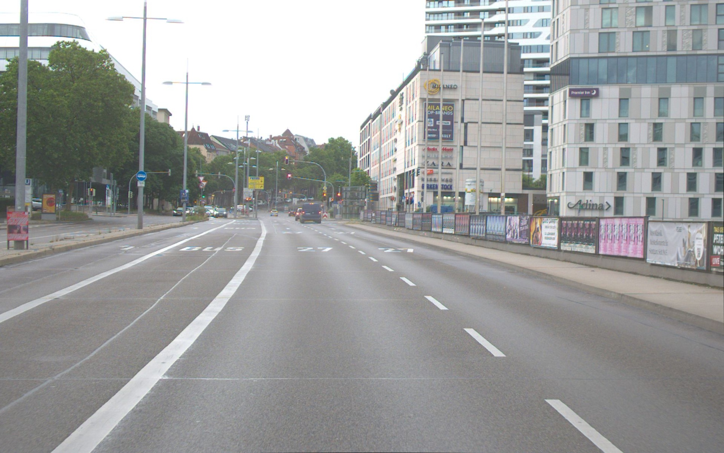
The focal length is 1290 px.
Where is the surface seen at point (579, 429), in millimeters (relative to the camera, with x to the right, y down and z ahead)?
(1542, 1443, 9065)

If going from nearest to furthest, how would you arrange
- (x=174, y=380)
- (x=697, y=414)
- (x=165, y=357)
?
(x=697, y=414)
(x=174, y=380)
(x=165, y=357)

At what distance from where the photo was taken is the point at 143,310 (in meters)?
18.6

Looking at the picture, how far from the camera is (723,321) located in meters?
16.5

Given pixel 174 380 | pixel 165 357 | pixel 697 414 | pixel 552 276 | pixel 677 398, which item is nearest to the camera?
pixel 697 414

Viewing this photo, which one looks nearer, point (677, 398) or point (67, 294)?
point (677, 398)

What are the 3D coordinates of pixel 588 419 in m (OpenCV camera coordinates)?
(1.67, 1.43, 9.40)

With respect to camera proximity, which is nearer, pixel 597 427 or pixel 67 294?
pixel 597 427

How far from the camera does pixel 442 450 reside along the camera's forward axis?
8.18 m

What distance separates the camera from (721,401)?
10262 millimetres

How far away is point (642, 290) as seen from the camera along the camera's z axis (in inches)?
867

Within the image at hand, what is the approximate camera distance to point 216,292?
22010 mm

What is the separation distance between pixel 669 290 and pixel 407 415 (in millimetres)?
13273

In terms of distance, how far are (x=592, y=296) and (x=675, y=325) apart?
195 inches

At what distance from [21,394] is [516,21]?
37813mm

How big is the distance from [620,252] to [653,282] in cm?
566

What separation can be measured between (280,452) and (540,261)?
83.9 ft

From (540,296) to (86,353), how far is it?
10277mm

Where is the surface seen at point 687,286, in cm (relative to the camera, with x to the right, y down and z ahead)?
(584, 114, 2299)

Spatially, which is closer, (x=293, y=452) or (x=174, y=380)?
(x=293, y=452)

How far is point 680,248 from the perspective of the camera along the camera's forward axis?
83.7 ft

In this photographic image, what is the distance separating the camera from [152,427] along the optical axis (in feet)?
29.4

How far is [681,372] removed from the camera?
12.1 m
